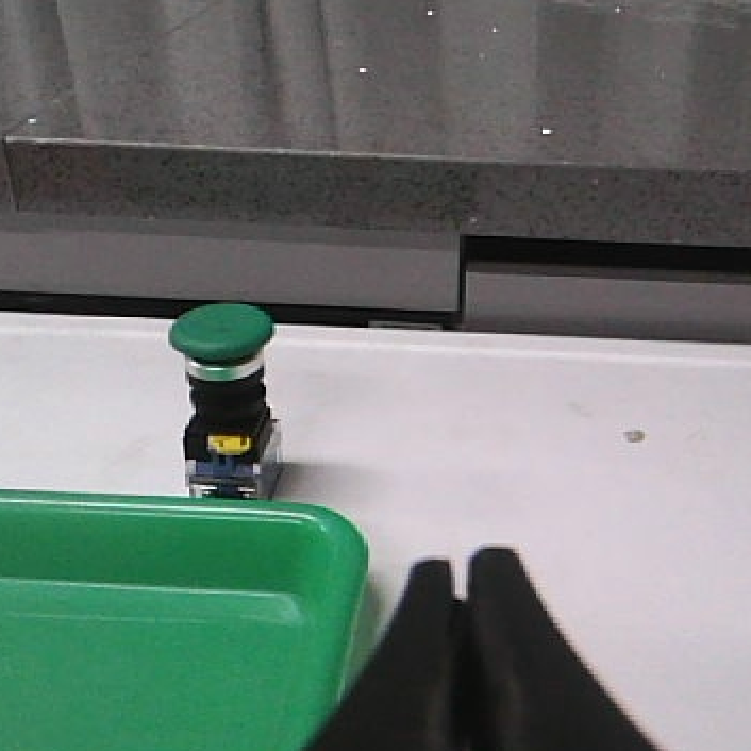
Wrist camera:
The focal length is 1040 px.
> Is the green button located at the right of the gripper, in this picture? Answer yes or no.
No
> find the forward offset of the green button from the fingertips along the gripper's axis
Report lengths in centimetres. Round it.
26 cm more.
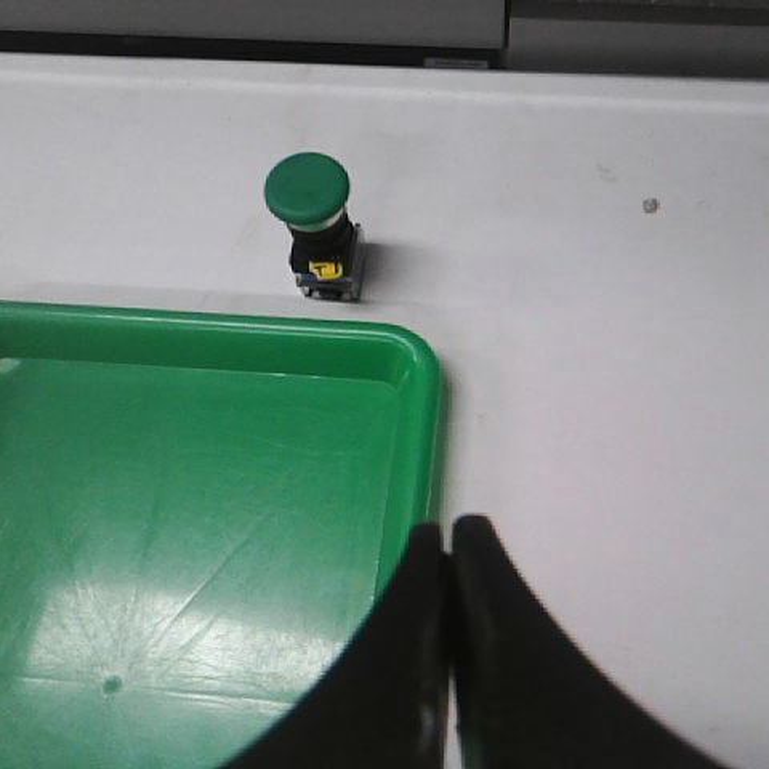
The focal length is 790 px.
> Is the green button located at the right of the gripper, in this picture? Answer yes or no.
No
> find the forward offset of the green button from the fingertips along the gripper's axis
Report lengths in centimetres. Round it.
26 cm more.
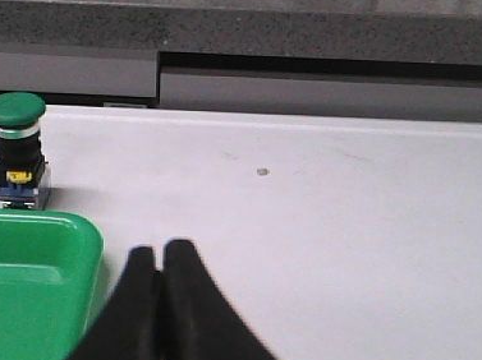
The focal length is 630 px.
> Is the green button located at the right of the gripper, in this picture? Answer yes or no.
No
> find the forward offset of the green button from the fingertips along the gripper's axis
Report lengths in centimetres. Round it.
27 cm more.
